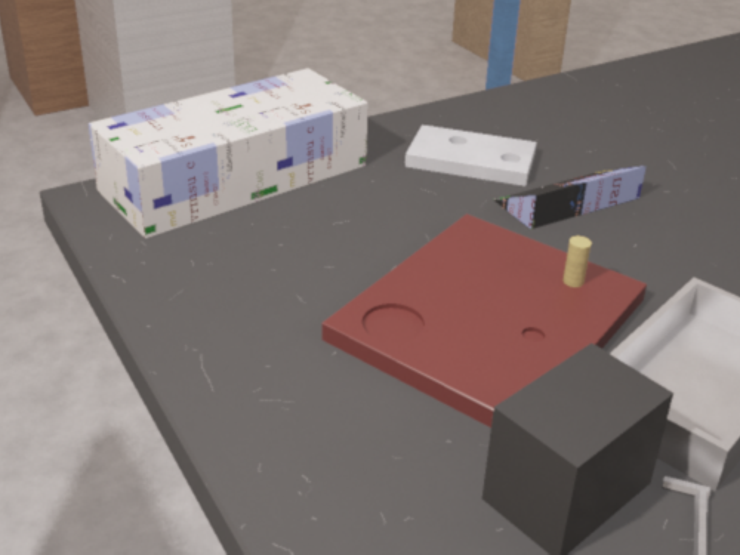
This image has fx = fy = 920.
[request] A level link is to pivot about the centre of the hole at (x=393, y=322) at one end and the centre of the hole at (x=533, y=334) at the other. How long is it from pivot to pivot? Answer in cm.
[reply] 8.2
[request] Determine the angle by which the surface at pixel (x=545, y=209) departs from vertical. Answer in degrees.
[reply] 0
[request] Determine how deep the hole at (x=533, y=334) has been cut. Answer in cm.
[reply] 0.3
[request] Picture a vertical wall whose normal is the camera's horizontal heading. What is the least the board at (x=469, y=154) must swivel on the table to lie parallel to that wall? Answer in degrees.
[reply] 16
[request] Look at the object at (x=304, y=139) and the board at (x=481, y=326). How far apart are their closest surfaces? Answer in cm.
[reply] 11.6
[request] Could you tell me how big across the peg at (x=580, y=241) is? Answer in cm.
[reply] 1.3
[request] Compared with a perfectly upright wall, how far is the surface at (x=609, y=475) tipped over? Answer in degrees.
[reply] 0
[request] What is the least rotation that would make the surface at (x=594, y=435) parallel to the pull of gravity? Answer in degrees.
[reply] 90
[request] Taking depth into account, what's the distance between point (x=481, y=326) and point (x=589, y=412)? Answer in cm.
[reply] 13.3
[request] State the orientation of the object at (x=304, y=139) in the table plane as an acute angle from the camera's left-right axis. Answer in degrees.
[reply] 37
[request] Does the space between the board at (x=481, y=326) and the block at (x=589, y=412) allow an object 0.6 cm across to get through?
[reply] yep
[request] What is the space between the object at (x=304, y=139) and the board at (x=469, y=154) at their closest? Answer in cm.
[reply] 3.2
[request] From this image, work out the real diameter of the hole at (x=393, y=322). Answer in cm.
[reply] 3.7
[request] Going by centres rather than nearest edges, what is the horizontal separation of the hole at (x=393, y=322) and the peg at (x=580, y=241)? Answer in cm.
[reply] 12.5
